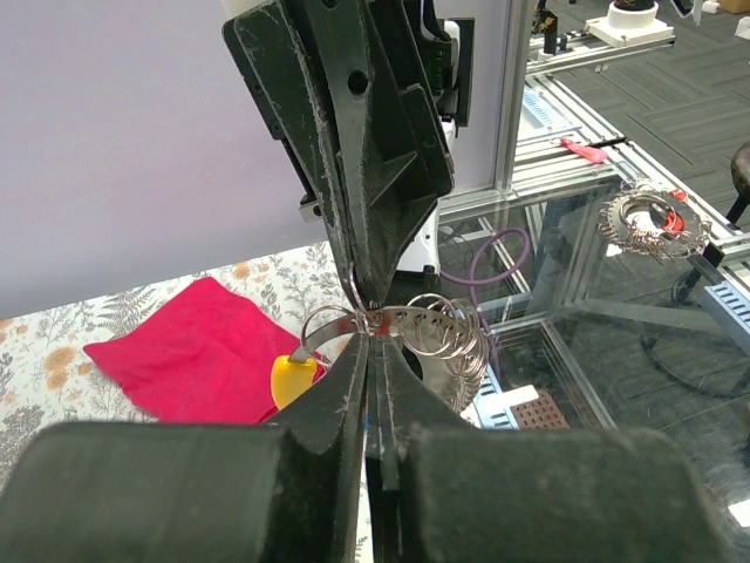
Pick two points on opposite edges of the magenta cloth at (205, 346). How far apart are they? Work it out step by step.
Actual size ≈ 21.0 cm
Endpoints: (152, 414), (244, 298)
Size in the image = √((244 − 152)² + (414 − 298)²) = 148 px
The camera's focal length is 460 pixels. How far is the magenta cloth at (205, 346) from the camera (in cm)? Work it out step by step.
Depth = focal length × actual size ÷ size in the image = 460 × 21.0 ÷ 148 = 65.3 cm
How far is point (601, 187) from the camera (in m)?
0.83
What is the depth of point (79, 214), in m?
0.72
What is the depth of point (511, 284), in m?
0.70
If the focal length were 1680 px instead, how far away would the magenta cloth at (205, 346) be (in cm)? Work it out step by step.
Depth = focal length × actual size ÷ size in the image = 1680 × 21.0 ÷ 148 = 238.4 cm
